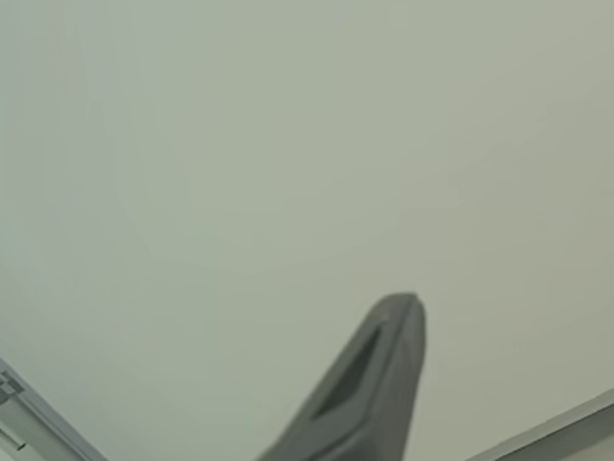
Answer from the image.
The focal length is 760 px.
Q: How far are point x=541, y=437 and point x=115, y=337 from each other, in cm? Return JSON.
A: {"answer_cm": 56.1}
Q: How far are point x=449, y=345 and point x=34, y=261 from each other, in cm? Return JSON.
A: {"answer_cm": 51.3}
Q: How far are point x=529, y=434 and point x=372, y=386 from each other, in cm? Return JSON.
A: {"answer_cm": 94.2}
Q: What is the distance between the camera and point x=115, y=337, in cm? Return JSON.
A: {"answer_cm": 106.4}
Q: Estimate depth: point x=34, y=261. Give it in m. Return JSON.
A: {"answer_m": 1.046}
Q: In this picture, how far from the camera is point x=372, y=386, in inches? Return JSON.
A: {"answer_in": 3.7}
